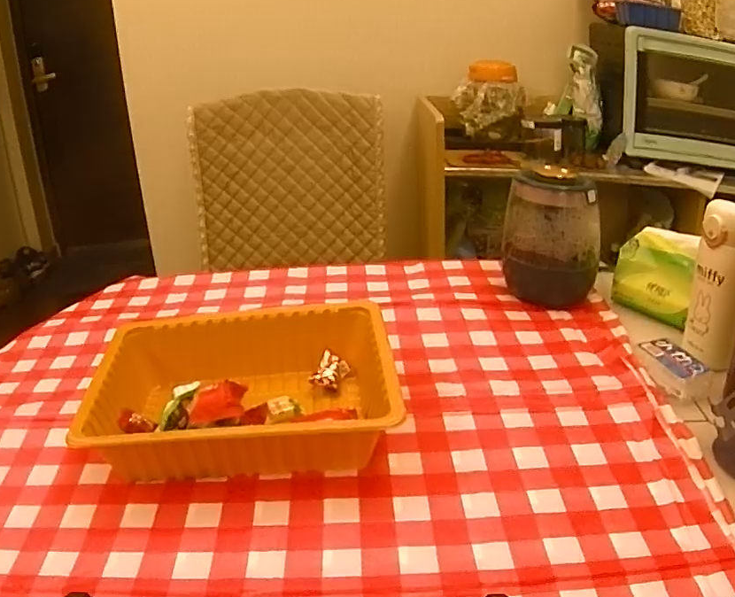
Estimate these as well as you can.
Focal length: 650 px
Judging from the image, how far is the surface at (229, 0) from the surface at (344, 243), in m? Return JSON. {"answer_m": 0.695}
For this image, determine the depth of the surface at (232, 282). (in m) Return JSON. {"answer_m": 0.931}
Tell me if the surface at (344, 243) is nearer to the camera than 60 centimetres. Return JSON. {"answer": false}
